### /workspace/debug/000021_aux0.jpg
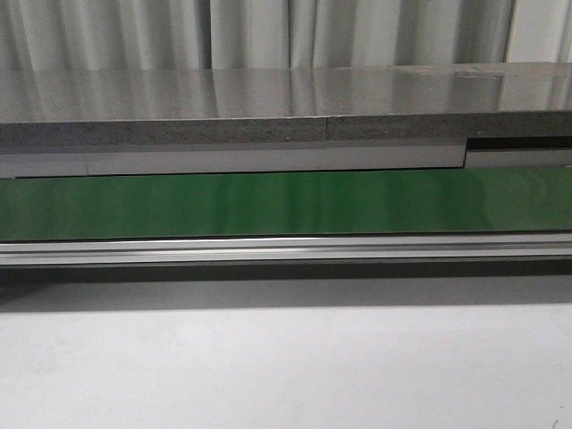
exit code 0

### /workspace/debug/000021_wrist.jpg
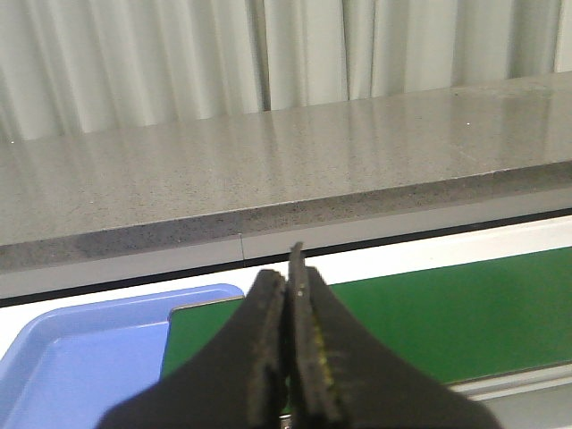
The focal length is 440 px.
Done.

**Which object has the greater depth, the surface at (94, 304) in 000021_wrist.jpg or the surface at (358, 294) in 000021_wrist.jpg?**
The surface at (94, 304) in 000021_wrist.jpg

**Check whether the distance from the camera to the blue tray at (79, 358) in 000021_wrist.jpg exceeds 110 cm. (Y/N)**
N

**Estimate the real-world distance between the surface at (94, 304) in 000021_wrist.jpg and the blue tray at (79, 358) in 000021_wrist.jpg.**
About 6.4 cm

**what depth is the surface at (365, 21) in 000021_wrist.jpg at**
About 119.1 cm

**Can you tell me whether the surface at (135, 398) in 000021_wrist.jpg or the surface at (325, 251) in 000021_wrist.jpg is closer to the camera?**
The surface at (135, 398) in 000021_wrist.jpg

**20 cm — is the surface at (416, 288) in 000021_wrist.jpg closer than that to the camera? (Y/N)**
N

